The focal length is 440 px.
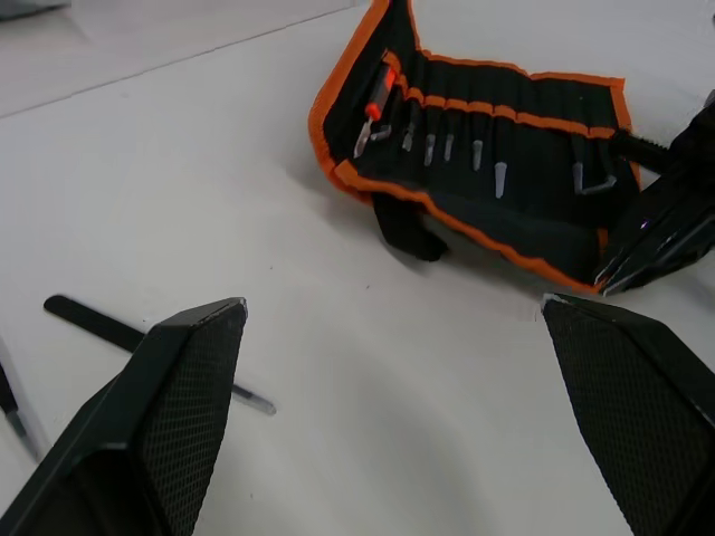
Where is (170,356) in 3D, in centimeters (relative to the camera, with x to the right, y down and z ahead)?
(-2.9, 1.4, 6.7)

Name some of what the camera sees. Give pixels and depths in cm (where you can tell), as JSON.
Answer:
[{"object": "tweezers", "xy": [98, 324], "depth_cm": 18.4}, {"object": "roll", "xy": [526, 212]}]

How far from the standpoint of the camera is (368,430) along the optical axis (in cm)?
16.3

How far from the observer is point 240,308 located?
0.102 m

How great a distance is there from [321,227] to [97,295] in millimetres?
106

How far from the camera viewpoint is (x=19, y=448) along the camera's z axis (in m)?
0.153

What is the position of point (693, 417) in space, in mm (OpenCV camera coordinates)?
(45, 20, 58)

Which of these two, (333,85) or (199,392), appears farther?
(333,85)

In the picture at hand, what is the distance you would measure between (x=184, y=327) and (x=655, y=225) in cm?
19.0

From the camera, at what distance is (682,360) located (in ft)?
0.219

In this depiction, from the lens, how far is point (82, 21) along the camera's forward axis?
349 millimetres

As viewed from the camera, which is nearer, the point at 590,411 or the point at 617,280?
the point at 590,411

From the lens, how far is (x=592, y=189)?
9.66 inches

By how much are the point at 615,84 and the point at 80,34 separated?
39.9cm

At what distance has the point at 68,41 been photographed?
32.8 centimetres

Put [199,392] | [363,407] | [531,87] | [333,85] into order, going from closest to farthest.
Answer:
[199,392]
[363,407]
[333,85]
[531,87]

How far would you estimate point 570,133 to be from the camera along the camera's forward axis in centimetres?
27.6

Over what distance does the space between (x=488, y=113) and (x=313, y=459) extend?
0.766ft
